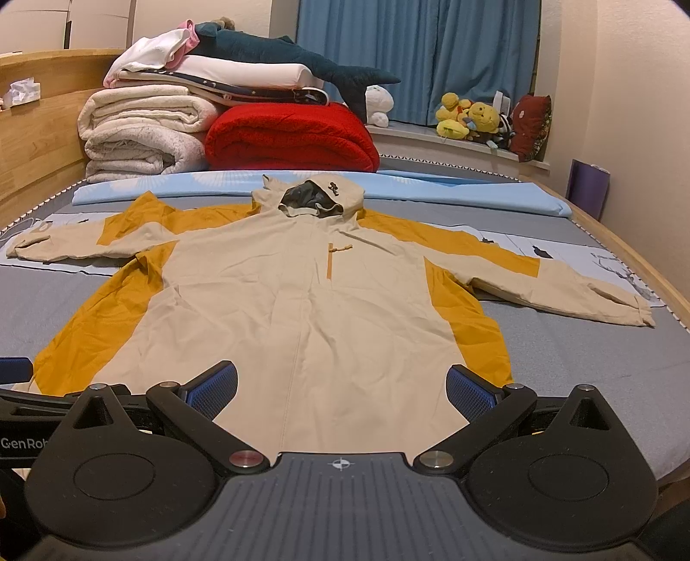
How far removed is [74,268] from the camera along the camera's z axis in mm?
490

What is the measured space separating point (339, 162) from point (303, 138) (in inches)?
5.52

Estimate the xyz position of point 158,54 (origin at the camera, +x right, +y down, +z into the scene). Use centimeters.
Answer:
(-68.0, -86.2, 80.1)

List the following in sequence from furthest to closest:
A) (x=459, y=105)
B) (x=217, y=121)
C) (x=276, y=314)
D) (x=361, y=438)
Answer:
(x=459, y=105)
(x=217, y=121)
(x=276, y=314)
(x=361, y=438)

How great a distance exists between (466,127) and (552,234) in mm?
862

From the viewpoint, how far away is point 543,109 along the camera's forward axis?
47.31 inches

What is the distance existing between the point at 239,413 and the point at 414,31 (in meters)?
2.328

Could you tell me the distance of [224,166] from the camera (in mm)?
981

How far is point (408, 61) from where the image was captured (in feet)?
5.669

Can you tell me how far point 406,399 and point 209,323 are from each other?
254 mm

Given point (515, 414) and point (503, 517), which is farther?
point (515, 414)

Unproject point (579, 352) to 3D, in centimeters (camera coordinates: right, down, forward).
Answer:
(37.7, 10.1, 40.7)

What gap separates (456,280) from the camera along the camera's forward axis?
52.1 centimetres

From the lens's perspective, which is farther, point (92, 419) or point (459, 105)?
point (459, 105)

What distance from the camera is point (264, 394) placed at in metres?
0.304

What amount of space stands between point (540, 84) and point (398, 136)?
3.182 ft

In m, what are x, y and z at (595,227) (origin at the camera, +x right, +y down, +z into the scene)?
(0.897, -0.220, 0.875)

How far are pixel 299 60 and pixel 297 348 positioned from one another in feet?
3.594

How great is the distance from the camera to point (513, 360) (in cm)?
39.5

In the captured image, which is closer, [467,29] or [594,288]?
[594,288]

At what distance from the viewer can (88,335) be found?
0.330 m

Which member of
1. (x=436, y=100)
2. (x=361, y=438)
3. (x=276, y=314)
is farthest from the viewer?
(x=436, y=100)

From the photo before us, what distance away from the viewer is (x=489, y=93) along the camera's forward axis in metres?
1.781
